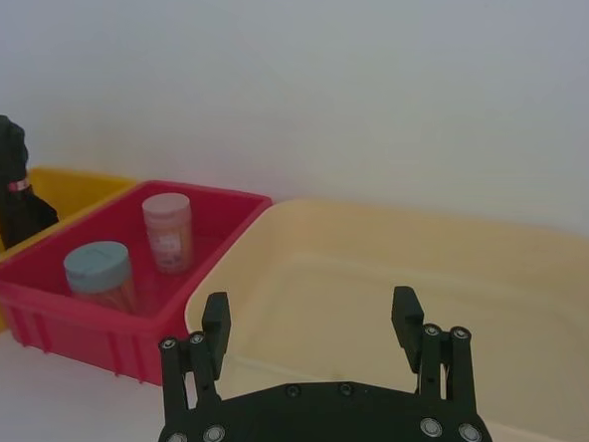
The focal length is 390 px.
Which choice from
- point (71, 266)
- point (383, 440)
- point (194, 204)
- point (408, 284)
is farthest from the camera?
point (194, 204)

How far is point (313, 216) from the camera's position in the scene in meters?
0.454

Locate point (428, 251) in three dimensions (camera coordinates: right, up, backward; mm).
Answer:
(149, -34, -434)

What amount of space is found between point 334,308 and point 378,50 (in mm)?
262

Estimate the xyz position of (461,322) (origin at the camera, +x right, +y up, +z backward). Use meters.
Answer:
(0.164, -0.100, -0.385)

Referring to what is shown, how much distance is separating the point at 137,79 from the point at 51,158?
8.15 inches

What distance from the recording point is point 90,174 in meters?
0.530

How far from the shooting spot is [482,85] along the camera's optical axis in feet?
1.205

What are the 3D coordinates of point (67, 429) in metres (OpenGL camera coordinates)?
(-0.167, -0.153, -0.286)

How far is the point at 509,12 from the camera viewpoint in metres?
0.336

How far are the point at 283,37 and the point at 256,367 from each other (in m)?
0.324

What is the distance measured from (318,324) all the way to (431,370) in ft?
0.838

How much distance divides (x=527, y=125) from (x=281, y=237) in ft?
0.904

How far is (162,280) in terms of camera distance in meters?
0.433

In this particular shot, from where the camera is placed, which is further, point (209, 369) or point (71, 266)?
point (71, 266)

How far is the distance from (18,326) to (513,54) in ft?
1.620

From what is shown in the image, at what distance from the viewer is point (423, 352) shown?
0.143m

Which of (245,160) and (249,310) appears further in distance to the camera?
(245,160)

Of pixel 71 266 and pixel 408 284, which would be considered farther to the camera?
pixel 408 284

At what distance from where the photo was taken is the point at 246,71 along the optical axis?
0.429 m

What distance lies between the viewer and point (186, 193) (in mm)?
498

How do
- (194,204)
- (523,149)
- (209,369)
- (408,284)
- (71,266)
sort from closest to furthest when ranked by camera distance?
(209,369)
(71,266)
(523,149)
(408,284)
(194,204)

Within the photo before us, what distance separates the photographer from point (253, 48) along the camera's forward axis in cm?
41.5
